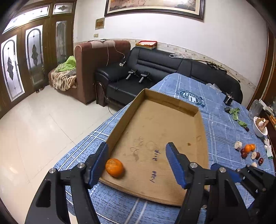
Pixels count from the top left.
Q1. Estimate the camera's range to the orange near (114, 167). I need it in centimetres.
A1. about 15.5 cm

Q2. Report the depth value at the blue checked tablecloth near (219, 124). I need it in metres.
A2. about 0.330 m

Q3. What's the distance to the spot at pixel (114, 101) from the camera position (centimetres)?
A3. about 133.1 cm

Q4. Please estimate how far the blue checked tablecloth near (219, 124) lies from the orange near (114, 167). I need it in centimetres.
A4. about 40.7 cm

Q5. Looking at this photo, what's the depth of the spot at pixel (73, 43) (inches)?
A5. about 85.6 in

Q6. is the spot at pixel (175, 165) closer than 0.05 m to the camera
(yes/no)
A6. no

